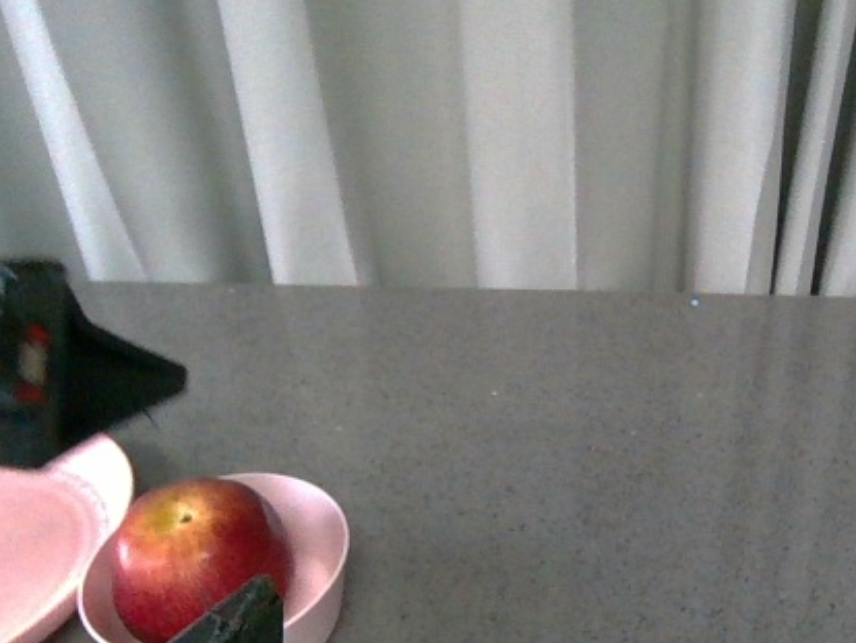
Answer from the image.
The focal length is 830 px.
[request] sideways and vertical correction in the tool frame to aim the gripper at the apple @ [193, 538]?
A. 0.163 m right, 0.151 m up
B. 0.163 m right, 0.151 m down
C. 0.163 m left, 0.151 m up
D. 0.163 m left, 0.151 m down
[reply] D
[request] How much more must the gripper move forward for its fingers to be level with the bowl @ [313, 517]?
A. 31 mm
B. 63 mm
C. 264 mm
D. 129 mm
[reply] C
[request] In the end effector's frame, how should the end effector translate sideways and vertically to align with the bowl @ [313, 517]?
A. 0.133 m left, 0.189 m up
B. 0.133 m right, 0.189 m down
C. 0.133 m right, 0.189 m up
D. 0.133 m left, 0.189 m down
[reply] D
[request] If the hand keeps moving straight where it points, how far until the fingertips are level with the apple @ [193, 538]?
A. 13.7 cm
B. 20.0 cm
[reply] B
